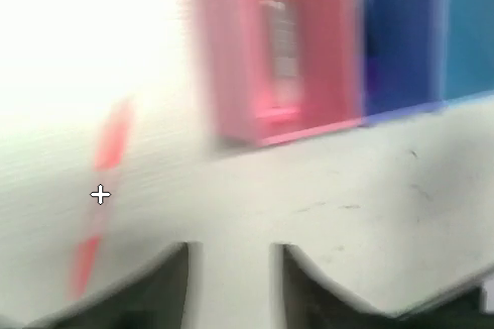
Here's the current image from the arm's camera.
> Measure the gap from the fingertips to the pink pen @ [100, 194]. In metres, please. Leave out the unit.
0.148
